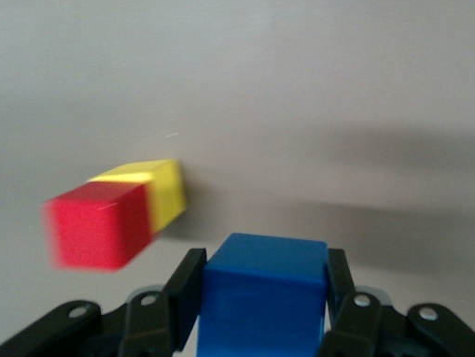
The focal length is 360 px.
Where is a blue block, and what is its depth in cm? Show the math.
Position in the image: (262, 294)
Endpoints: (202, 295), (324, 305)
Apparent size = √((324 − 202)² + (305 − 295)²) = 122 px
Real size ≈ 4.6 cm
Distance = focal length × real size ÷ apparent size = 360 × 4.6 ÷ 122 = 13.6 cm
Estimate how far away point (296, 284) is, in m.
0.131
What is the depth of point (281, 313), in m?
0.132
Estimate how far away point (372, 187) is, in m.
0.310
